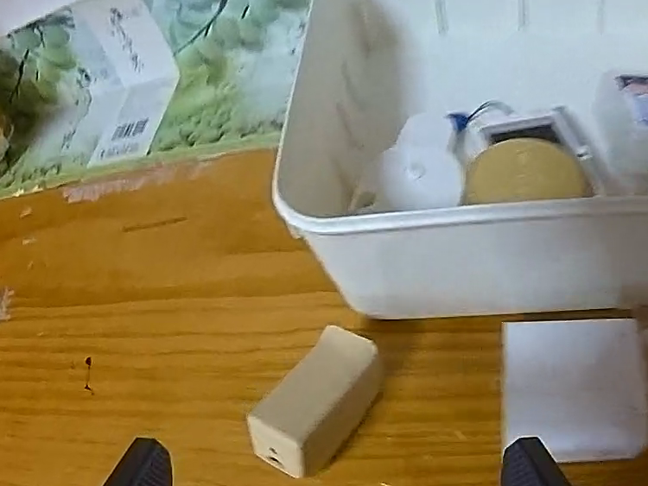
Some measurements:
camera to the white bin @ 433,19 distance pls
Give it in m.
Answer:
0.34 metres
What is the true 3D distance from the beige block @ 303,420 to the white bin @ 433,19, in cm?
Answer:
30 centimetres
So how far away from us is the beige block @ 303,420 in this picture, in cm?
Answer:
19 centimetres
